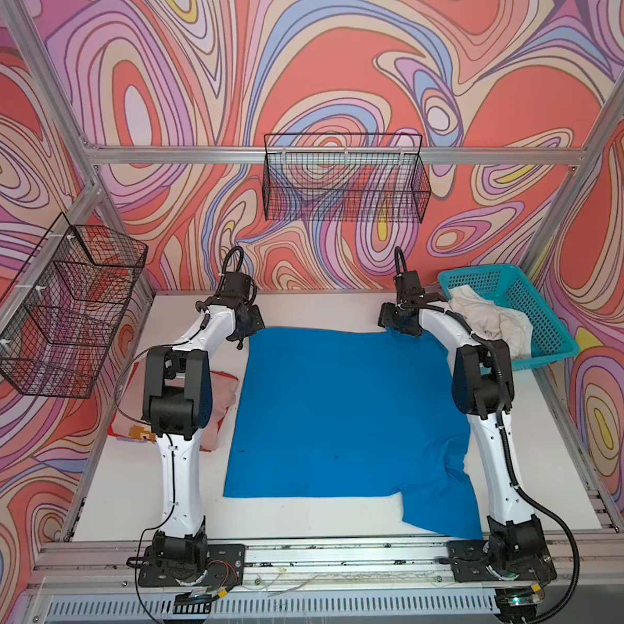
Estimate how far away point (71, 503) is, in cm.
86.6
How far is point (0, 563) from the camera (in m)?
0.666
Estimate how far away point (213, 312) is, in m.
0.739
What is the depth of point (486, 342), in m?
0.697
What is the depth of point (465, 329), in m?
0.743
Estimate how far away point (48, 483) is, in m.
0.801
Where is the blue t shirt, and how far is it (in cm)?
(380, 413), 96.3 cm
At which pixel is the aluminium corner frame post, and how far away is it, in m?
(115, 211), 1.030 m
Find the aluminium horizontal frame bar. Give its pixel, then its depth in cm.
(263, 155), 89.3 cm
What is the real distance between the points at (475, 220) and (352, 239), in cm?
35.3
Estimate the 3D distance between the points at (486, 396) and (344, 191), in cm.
64.8
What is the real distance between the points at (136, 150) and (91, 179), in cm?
13.7
